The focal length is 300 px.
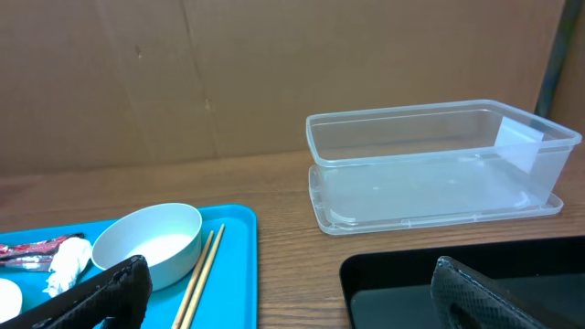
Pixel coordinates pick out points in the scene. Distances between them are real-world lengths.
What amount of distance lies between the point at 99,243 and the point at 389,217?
36.2 cm

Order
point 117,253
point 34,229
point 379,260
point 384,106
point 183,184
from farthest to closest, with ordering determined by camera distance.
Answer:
1. point 384,106
2. point 183,184
3. point 34,229
4. point 117,253
5. point 379,260

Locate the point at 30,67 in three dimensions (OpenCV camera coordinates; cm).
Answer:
(-49.2, -18.3, 55.7)

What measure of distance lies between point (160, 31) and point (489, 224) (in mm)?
606

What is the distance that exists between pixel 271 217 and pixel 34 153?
57.5 cm

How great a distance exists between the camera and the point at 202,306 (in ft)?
0.99

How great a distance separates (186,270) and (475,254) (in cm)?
30.6

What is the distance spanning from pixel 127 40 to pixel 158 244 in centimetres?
38.3

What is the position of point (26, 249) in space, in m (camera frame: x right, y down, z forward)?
(-0.357, 0.116, 0.398)

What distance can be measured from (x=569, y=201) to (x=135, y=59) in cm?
73.7

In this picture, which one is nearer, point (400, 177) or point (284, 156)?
point (400, 177)

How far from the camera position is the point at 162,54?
1.812 ft

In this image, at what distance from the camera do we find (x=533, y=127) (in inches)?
16.35

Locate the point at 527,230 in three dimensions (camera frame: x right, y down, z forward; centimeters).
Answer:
(29.4, 8.3, 36.2)

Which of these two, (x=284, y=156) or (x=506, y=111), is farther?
(x=284, y=156)

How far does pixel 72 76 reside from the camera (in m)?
0.57

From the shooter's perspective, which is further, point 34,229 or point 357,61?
point 357,61

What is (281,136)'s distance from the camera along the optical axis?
636 millimetres

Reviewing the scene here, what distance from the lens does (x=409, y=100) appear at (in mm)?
611

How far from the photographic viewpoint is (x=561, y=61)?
0.61 metres

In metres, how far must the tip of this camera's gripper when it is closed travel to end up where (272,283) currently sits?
0.25

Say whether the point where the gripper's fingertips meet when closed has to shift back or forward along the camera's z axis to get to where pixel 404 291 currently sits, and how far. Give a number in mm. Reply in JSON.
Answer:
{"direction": "forward", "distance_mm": 204}

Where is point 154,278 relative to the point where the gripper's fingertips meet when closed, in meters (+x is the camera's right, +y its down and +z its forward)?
(-0.142, 0.086, 0.215)

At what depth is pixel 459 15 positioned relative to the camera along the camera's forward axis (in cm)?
53.8

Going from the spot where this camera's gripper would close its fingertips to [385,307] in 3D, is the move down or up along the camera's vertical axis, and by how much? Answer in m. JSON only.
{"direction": "down", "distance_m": 0.105}

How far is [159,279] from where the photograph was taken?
12.28 inches

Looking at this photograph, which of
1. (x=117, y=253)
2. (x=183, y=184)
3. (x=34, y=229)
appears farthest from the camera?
(x=183, y=184)
